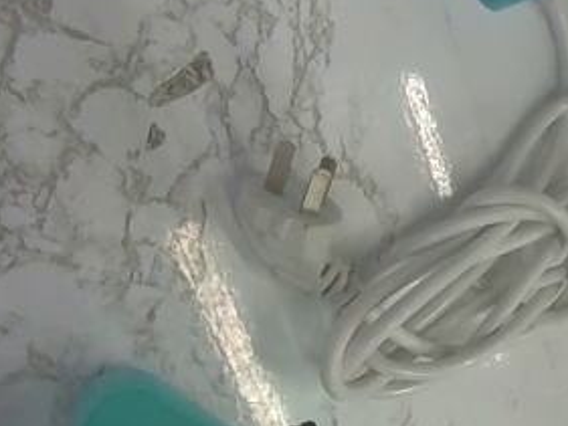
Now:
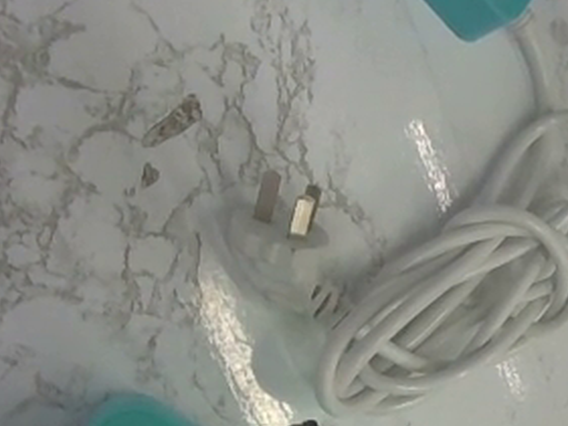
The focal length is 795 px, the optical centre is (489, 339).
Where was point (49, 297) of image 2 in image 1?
[44, 263]
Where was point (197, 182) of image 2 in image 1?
[204, 147]
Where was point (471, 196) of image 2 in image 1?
[487, 175]
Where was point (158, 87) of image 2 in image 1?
[168, 43]
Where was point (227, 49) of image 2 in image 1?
[242, 5]
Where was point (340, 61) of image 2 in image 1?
[361, 24]
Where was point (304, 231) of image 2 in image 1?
[317, 206]
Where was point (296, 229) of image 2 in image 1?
[309, 204]
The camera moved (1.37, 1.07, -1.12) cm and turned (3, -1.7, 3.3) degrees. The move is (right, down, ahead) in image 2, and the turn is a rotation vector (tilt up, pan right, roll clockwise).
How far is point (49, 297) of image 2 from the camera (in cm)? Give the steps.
Match in image 1: (44, 263)
Lens distortion: small
Corrected for the turn = (44, 263) rotated by (-3, 1.7, -3.3) degrees = (73, 330)
Parallax in y = 330 - 297 = 33 px
Pixels from centre = 330 - 339 = -9 px
Depth = (focal length × move down - pixels from centre × move ahead) / parallax = (795 × 1.07 - (-9) × (-1.12)) / 33 = (850.65 - 10.08) / 33 = 840.57 / 33 = 25.5 cm
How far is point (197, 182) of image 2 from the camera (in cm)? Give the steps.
Match in image 1: (204, 147)
Lens distortion: small
Corrected for the turn = (204, 147) rotated by (-3, 1.7, -3.3) degrees = (224, 208)
Parallax in x = 224 - 197 = 27 px
Pixels from centre = 224 - 489 = -265 px
Depth = (focal length × move right - pixels from centre × move ahead) / parallax = (795 × 1.37 - (-265) × (-1.12)) / 27 = (1089.15 - 296.8) / 27 = 792.35 / 27 = 29.3 cm
